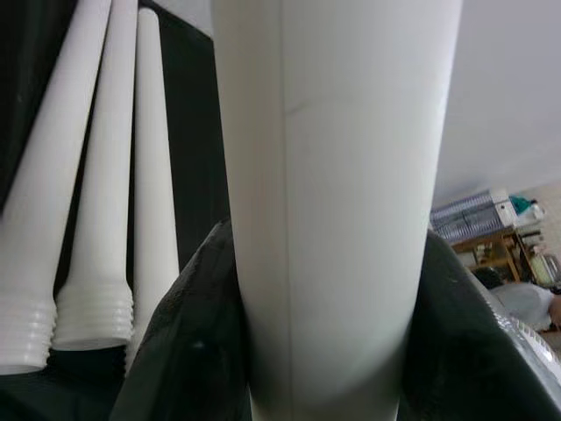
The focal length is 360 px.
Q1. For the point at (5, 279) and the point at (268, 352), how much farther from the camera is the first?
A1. approximately 15.1cm

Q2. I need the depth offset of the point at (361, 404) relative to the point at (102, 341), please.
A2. approximately -17.3cm

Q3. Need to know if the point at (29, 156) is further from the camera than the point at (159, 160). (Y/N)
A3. N

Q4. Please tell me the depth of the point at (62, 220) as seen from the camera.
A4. approximately 25.0cm

